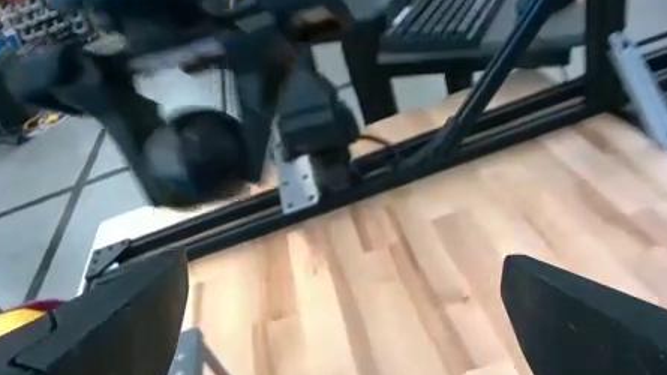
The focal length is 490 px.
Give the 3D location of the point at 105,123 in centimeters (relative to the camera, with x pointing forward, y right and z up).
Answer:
(25.5, -12.4, 3.5)

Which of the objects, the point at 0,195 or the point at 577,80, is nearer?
the point at 577,80

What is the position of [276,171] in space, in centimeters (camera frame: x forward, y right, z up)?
(68.4, -8.1, 2.2)

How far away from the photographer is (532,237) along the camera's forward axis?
1.715 ft

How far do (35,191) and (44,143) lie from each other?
31.37 inches

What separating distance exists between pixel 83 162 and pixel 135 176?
10.613 feet

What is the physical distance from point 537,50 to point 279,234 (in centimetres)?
46.5

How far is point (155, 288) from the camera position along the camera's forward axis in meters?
0.09

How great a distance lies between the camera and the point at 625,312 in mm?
78

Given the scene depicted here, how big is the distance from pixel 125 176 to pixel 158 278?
9.697ft

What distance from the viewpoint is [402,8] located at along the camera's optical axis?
2.867 ft

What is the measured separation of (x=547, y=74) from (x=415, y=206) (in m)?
0.33

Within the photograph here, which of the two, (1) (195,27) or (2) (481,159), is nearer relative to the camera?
(1) (195,27)

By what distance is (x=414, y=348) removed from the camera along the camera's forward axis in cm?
45.8

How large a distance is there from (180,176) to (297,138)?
0.36m

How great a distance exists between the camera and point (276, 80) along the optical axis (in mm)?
257

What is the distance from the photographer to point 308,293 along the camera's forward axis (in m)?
0.55

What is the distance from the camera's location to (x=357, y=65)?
0.88 meters

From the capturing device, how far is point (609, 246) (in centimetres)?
48.8

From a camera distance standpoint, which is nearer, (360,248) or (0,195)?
(360,248)

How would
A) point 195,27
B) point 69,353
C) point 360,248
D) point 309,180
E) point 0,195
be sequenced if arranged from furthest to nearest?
1. point 0,195
2. point 309,180
3. point 360,248
4. point 195,27
5. point 69,353

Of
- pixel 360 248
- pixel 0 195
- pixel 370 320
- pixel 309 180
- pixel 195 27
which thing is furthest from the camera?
pixel 0 195

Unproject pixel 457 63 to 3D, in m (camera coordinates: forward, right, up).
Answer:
(0.782, 0.196, 0.196)
